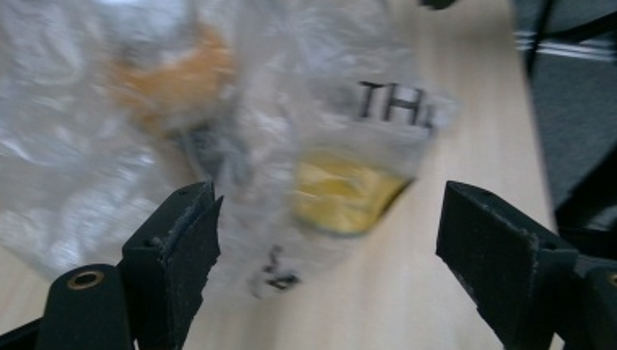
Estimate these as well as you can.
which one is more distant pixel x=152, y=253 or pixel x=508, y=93 Pixel x=508, y=93 is deeper.
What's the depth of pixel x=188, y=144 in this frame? It's 16.8 cm away.
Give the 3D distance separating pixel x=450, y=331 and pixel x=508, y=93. Approximately 21.2 cm.
